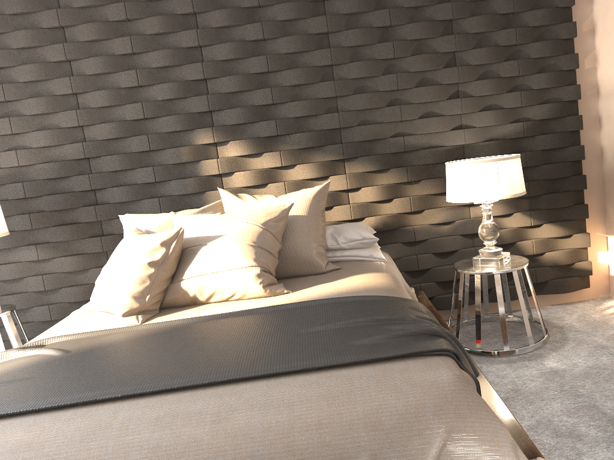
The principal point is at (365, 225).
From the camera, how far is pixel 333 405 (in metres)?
1.44

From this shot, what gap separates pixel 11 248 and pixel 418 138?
2689 mm

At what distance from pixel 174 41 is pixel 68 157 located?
98cm

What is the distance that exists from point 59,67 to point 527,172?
3.05 meters

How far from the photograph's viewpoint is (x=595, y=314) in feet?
11.3

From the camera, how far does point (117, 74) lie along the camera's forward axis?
3258 mm

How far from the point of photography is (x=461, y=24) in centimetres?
339

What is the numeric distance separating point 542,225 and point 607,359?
1.08 m

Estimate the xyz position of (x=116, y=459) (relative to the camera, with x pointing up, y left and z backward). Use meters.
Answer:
(-0.60, 0.64, -1.35)

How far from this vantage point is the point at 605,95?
347 centimetres

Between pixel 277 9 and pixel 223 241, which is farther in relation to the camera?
pixel 277 9

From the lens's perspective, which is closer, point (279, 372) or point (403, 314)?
point (279, 372)

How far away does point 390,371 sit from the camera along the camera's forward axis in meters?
1.56

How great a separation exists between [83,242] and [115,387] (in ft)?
6.93

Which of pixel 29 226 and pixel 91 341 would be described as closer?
pixel 91 341

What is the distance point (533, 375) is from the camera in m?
2.68

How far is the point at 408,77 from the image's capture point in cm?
338

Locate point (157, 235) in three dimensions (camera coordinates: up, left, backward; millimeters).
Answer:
(-47, 940, -2387)

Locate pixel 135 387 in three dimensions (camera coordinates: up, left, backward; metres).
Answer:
(-0.48, 0.68, -1.57)

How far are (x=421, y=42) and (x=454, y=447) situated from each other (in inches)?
105

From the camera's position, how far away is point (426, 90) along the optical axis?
11.1ft

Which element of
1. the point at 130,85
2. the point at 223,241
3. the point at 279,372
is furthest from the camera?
the point at 130,85

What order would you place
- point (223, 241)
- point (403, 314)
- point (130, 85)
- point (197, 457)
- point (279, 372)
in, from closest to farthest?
point (197, 457) < point (279, 372) < point (403, 314) < point (223, 241) < point (130, 85)
